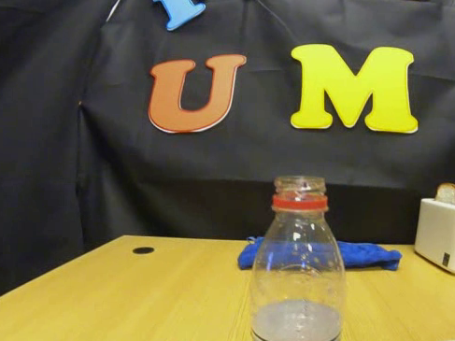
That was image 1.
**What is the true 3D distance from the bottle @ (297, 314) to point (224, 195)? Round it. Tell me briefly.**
approx 0.64 m

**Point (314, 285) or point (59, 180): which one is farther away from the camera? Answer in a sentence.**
The farther one is point (59, 180).

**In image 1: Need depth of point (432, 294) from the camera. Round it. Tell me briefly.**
Maybe 0.36 m.

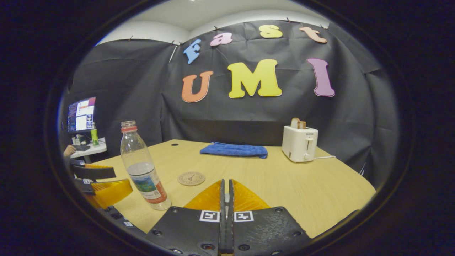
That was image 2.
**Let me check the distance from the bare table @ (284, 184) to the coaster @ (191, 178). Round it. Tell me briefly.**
Looks like 0.29 m.

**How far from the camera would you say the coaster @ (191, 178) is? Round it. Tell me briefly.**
Approximately 0.33 m.

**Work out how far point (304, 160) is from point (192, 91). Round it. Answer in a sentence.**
It's about 0.95 m.

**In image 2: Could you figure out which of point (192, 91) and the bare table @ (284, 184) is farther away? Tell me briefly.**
Probably point (192, 91).

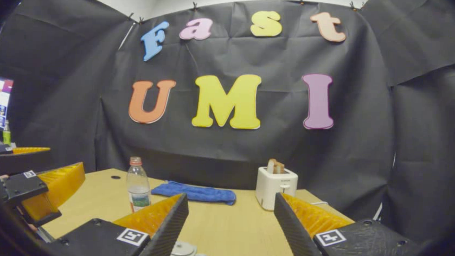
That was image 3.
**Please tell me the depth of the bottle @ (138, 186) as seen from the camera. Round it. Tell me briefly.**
Roughly 0.36 m from the viewpoint.

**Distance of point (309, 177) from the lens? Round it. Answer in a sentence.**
I'd say 0.74 m.

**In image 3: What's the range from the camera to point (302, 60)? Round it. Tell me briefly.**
Close to 0.78 m.

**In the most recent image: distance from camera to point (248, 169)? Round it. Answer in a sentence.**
Point (248, 169) sits about 0.79 m away.

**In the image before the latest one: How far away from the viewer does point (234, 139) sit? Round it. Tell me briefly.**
Around 0.74 m.

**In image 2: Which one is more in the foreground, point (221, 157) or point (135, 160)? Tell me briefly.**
Closer: point (135, 160)

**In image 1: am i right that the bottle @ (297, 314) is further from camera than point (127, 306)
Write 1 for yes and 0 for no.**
0

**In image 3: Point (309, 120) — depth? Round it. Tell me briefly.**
Somewhere near 0.72 m.

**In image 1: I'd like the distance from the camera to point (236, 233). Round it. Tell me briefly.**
0.77 m.

